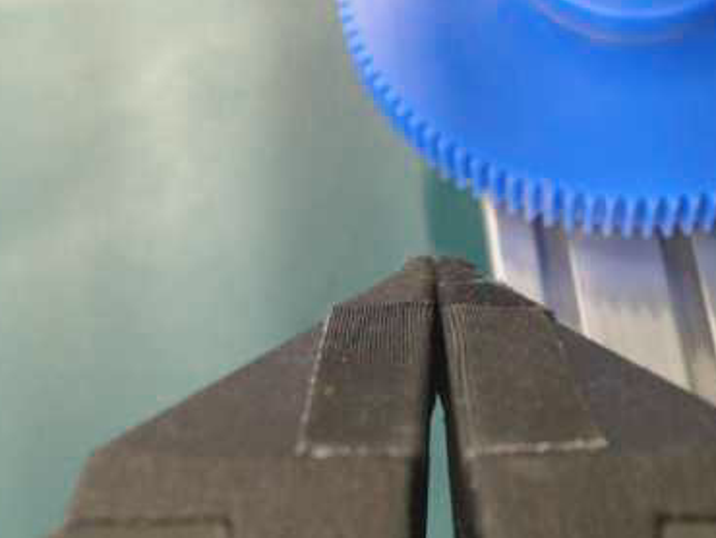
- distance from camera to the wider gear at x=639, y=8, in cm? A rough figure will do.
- I'd say 25 centimeters.
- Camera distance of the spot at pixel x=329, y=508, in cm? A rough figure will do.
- 9 centimeters from the camera.
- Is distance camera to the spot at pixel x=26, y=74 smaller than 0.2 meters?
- No
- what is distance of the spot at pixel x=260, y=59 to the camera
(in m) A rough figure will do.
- It's roughly 0.35 meters from the lens.
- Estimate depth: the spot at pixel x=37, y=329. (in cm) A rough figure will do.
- Estimated at 32 centimeters.
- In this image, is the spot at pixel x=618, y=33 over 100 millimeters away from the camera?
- Yes
